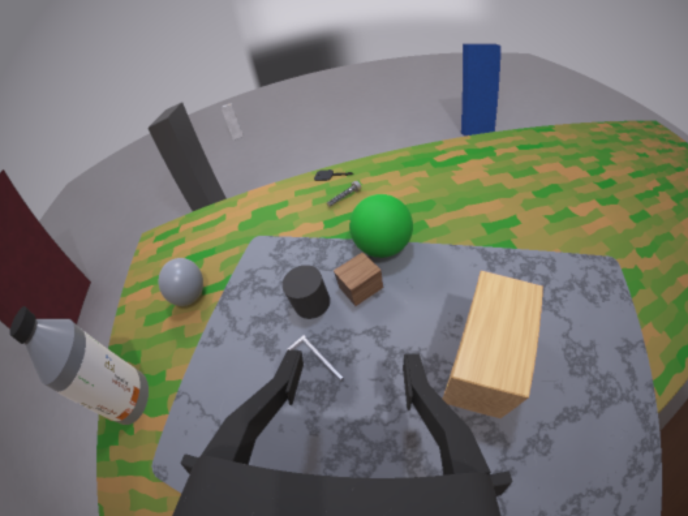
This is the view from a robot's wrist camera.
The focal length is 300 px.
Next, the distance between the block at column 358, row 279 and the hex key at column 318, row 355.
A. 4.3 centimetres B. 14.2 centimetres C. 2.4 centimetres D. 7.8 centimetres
D
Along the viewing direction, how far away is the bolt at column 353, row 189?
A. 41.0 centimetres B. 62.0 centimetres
A
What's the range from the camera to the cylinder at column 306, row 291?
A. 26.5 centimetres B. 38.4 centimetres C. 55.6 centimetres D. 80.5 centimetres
A
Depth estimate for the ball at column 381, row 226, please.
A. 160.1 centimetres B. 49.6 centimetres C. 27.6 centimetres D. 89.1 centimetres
C
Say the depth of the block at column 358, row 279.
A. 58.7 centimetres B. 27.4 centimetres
B
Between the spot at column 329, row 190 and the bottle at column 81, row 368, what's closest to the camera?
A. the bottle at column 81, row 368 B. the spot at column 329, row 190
A
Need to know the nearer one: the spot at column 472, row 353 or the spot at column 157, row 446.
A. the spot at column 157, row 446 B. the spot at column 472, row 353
B
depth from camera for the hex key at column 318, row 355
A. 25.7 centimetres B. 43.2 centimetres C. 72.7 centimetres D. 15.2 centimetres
A
